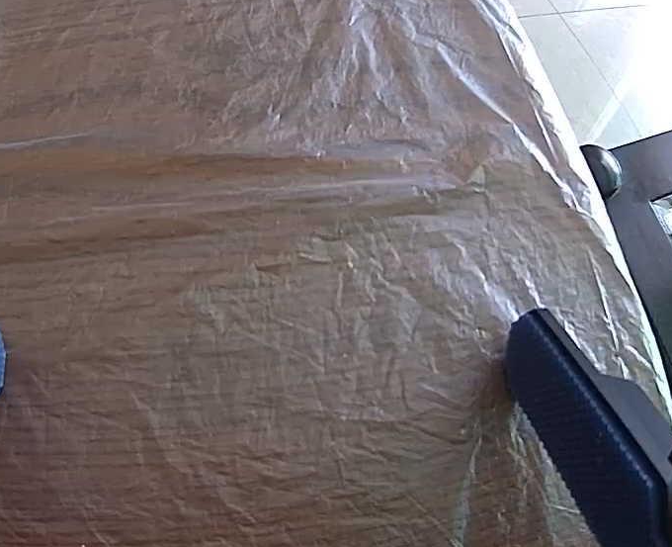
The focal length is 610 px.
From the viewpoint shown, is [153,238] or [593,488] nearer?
[593,488]

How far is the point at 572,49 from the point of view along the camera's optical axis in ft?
4.076

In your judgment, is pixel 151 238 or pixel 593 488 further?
pixel 151 238

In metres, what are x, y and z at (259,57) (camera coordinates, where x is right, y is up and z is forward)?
(-0.019, 0.056, 0.149)

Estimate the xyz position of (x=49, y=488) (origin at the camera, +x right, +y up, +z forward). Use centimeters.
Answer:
(-5.2, -4.3, 10.1)

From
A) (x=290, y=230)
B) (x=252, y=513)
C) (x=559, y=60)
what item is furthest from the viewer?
(x=559, y=60)

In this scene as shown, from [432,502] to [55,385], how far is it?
0.075 metres

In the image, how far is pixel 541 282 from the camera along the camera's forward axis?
131mm

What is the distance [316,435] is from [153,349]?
1.40 inches

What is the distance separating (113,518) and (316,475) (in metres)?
0.038

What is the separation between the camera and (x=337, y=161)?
13.8cm

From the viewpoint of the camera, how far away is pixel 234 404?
0.371ft

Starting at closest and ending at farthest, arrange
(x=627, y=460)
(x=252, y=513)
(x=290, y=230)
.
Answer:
(x=627, y=460) < (x=252, y=513) < (x=290, y=230)

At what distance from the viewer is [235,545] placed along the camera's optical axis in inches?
4.03

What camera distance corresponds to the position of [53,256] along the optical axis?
12.0 cm

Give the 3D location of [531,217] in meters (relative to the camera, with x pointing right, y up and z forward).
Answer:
(0.046, 0.012, 0.138)

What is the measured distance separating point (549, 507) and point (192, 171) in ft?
0.347

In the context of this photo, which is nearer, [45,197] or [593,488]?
[593,488]

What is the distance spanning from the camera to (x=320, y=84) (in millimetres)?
147

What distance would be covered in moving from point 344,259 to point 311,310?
0.044 ft

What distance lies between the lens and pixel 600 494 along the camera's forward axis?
8.3cm

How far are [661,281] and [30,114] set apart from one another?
0.426 metres

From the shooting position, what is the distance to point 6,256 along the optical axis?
4.68 inches
